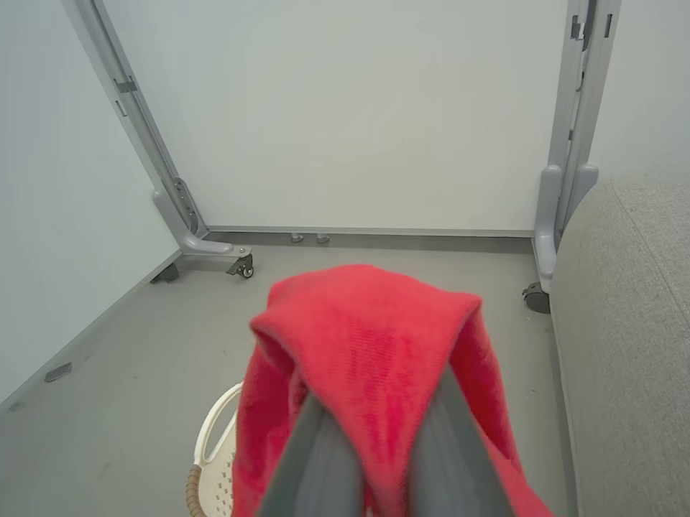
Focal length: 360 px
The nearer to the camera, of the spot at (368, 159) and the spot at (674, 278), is the spot at (674, 278).
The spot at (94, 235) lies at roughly 79.8 cm from the camera.
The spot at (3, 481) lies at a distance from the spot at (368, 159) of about 92.4 cm.
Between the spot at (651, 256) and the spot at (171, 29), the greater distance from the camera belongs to the spot at (171, 29).
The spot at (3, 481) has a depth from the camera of 62.7 cm.
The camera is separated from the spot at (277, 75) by 77.5 cm.
